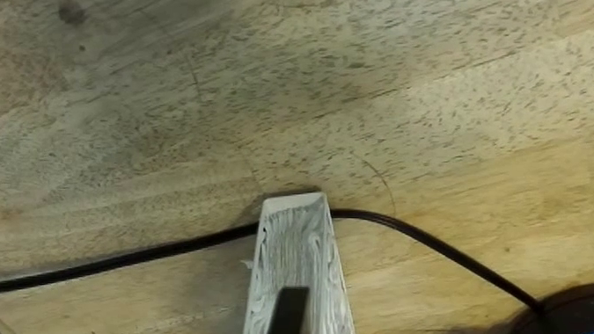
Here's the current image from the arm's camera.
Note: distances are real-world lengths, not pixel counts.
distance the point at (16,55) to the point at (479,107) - 25.7 cm
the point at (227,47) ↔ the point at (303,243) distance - 11.7 cm
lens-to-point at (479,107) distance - 37.5 cm
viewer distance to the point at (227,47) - 36.3 cm
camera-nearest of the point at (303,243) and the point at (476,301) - The point at (303,243)
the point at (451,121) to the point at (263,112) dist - 11.1 cm
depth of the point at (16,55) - 37.1 cm
